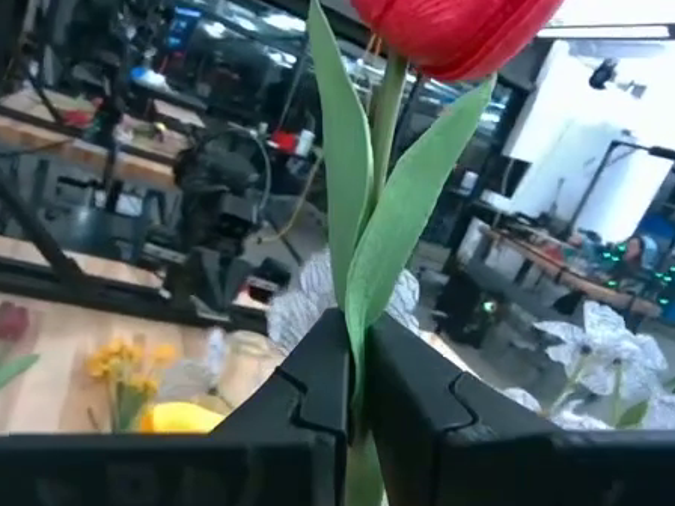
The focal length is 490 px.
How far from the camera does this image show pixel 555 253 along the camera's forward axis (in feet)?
12.384

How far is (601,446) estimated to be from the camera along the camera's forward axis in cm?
3.5

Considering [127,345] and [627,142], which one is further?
[627,142]

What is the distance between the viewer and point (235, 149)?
24.85 inches

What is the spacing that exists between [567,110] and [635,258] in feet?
4.953

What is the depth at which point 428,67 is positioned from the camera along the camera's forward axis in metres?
0.103

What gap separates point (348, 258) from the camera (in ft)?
0.340

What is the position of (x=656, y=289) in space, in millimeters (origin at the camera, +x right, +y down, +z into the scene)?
(2358, 273, 3683)

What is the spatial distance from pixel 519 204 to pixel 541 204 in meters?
0.190

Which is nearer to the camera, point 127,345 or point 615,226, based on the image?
point 127,345

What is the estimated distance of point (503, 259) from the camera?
12.931 ft

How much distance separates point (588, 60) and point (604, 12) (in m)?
1.070

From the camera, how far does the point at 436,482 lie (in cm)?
6.3

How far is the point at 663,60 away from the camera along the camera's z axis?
406.2 centimetres

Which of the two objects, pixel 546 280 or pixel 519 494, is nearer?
pixel 519 494

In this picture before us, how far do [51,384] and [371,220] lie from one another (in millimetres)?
558

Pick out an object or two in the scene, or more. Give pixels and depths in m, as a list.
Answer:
- red tulip [451, 21]: 0.096 m

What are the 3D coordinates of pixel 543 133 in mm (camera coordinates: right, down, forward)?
(1841, -1077, 4440)
